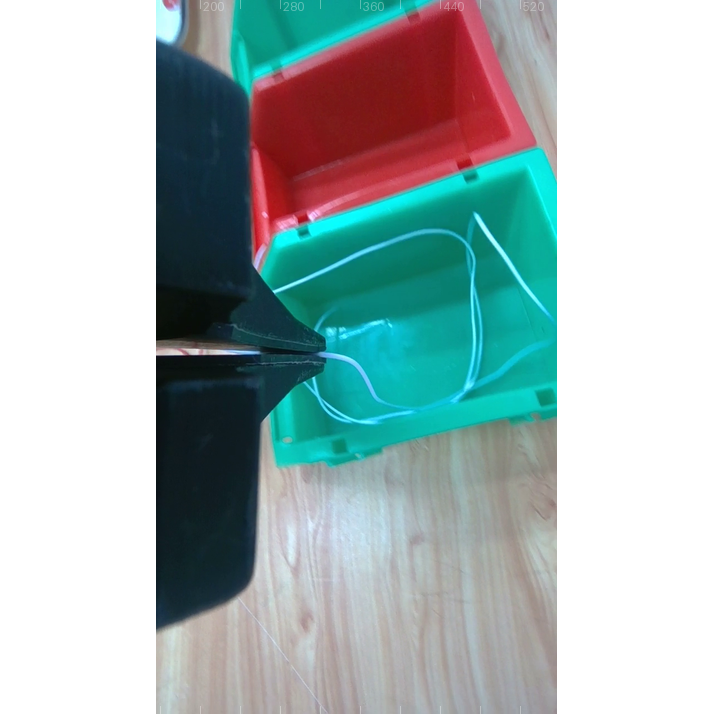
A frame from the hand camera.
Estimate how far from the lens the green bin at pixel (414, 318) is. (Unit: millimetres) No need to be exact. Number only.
244
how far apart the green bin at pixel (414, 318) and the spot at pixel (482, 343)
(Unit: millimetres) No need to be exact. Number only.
47
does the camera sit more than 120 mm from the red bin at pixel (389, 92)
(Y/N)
Y
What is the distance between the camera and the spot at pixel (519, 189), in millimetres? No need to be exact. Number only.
178
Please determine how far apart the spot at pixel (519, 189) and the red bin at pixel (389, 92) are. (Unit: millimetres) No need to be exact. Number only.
132
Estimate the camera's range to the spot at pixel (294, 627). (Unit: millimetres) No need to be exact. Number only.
216
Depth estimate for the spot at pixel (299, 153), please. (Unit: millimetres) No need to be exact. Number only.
278
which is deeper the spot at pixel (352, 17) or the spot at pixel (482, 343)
spot at pixel (352, 17)
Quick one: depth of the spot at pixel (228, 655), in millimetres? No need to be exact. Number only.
221
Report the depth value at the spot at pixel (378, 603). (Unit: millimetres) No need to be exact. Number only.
209
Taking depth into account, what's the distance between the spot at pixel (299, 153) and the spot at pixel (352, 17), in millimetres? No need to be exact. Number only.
136
